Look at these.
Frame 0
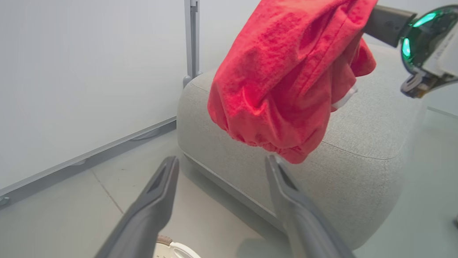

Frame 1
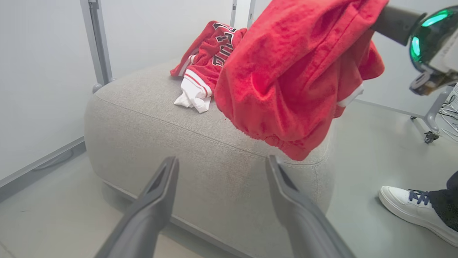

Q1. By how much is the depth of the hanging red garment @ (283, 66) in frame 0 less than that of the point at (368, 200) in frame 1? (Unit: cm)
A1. 54.0cm

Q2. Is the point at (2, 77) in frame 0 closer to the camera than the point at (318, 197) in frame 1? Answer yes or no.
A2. No

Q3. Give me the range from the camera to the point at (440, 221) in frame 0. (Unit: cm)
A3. 59.7cm

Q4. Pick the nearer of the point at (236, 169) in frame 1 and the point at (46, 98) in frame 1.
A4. The point at (236, 169) in frame 1

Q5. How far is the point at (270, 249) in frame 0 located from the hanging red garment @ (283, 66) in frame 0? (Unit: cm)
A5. 50.5cm

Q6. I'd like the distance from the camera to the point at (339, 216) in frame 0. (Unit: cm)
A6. 36.5cm

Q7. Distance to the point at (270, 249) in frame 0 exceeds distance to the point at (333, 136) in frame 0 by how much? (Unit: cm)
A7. 14.7cm

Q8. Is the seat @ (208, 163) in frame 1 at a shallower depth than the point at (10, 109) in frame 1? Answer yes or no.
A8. Yes

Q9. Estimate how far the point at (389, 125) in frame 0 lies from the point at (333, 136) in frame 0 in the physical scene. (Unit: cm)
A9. 11.8cm

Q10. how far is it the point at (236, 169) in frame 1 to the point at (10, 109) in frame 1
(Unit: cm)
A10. 57.7cm

